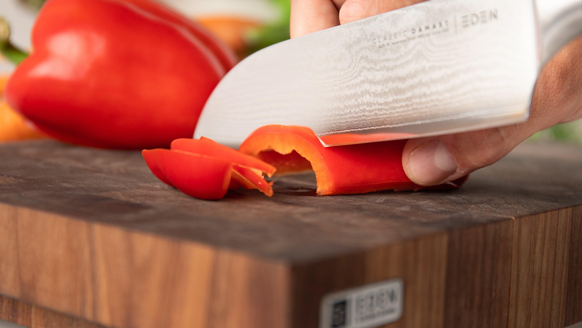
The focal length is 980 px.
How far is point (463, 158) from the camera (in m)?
0.43
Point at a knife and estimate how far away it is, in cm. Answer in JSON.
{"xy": [411, 65], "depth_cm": 39.9}
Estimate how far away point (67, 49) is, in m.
0.58
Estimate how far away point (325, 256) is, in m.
0.33
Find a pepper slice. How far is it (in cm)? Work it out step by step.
Position in the image: (335, 161)
Endpoints: (244, 142), (457, 187)
Apparent span = sqrt((457 - 244)^2 + (187 - 142)^2) = 218 px
Real span ≈ 9.5 cm
Depth = focal length * real span / apparent span = 980 * 9.5 / 218 = 42.7 cm
